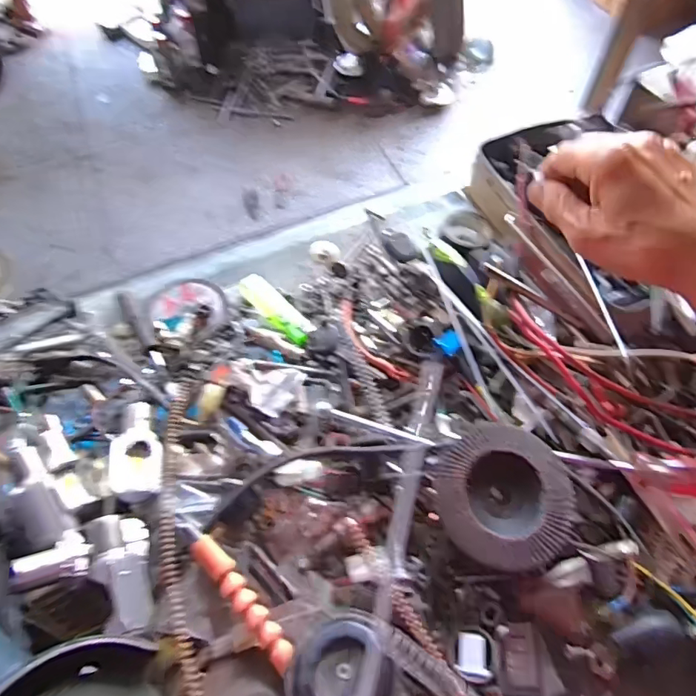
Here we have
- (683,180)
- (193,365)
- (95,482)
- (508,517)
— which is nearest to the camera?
(683,180)

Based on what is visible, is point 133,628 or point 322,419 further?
point 322,419

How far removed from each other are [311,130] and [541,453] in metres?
2.10

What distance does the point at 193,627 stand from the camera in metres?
0.34

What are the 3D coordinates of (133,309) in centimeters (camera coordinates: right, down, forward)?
(-19.6, -3.8, 46.9)

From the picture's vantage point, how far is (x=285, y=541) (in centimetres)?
38.4

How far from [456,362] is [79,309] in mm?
347

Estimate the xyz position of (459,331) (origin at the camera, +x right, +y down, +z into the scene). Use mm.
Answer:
(99, -16, 436)

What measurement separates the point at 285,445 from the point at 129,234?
5.111 feet

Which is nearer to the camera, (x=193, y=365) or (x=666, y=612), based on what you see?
(x=666, y=612)

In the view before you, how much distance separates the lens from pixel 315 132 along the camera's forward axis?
85.07 inches

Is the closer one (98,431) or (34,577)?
(34,577)

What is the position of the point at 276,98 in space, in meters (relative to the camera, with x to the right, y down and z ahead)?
(-0.317, -1.121, 2.162)

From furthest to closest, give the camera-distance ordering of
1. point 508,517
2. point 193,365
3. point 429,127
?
point 429,127, point 193,365, point 508,517

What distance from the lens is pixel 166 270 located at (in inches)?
19.62

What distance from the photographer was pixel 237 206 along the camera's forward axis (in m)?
1.89

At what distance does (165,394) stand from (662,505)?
39.6cm

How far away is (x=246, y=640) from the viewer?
345 mm

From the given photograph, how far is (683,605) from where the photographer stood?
1.133 feet

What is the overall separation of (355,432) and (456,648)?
16.0 centimetres

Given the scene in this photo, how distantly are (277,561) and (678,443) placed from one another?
33.5cm

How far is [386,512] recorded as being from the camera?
38.2 cm

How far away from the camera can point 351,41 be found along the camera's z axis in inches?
84.73
